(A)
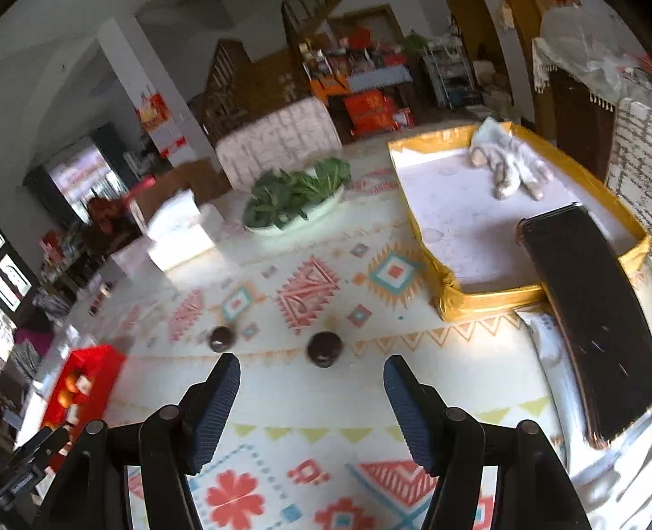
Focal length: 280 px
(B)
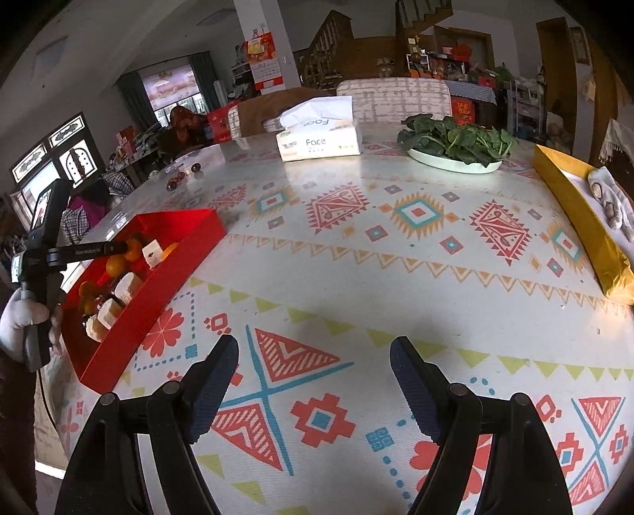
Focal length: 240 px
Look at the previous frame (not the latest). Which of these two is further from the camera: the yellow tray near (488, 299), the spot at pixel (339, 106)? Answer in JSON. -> {"result": "spot at pixel (339, 106)"}
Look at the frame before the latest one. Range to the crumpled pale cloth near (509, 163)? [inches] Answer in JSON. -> {"result_in": 10.7}
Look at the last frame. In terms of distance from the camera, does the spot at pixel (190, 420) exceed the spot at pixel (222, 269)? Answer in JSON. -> {"result": false}
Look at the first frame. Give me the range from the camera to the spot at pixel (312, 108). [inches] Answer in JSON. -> {"result_in": 31.2}
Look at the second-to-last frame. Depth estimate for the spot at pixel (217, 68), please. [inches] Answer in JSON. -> {"result_in": 121.6}
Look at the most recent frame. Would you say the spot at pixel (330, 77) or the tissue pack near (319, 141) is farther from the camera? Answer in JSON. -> {"result": "spot at pixel (330, 77)"}
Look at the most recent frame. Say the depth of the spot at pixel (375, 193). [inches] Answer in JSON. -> {"result_in": 10.6}
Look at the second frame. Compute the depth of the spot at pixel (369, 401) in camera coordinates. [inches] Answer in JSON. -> {"result_in": 4.8}
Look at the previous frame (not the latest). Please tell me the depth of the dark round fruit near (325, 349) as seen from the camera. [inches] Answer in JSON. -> {"result_in": 7.9}
